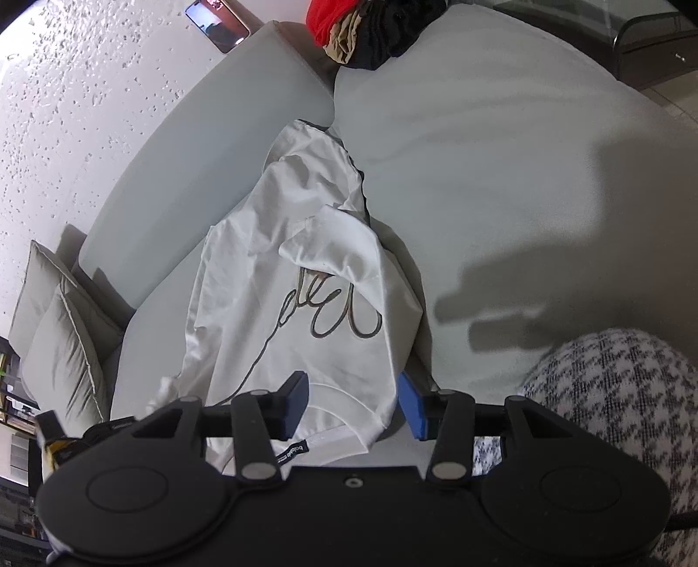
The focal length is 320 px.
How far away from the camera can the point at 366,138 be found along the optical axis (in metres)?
0.37

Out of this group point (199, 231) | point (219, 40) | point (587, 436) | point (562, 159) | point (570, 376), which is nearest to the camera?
point (587, 436)

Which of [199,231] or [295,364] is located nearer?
[295,364]

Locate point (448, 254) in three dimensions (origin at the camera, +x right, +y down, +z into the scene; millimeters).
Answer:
(65, -34, 224)

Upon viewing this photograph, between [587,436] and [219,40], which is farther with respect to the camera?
[219,40]

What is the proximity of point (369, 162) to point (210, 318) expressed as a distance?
31.6cm

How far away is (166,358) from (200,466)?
0.55m

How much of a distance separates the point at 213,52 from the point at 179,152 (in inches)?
9.12

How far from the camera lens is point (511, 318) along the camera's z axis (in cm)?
17.6

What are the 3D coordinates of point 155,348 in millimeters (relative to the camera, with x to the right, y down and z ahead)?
(-403, 94, 556)

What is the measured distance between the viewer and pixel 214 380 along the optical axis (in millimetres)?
376

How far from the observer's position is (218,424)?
83 millimetres

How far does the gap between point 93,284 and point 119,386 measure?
0.35 metres

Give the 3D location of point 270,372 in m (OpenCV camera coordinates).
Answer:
(-0.089, 0.073, 0.320)

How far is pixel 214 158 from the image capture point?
541 mm

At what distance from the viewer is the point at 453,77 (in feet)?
0.78

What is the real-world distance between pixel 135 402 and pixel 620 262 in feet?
2.49

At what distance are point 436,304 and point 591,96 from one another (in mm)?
190

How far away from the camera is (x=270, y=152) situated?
1.751 ft

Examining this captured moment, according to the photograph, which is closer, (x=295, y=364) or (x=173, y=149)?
(x=295, y=364)

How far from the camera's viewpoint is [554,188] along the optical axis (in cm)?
15.3

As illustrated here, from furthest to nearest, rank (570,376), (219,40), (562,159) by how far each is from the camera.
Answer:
(219,40)
(562,159)
(570,376)

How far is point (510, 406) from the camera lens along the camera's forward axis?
0.271ft
